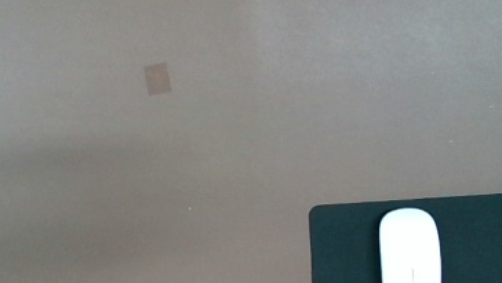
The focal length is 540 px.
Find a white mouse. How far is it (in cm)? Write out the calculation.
Position in the image: (407, 229)
Edge pixels: (380, 263), (441, 259)
Apparent size = sqrt((441 - 380)^2 + (263 - 259)^2) = 61 px
Real size ≈ 5.9 cm
Depth = focal length * real size / apparent size = 540 * 5.9 / 61 = 52.2 cm
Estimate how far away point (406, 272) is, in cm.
53.3
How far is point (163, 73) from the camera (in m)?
0.540
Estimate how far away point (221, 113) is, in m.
0.541
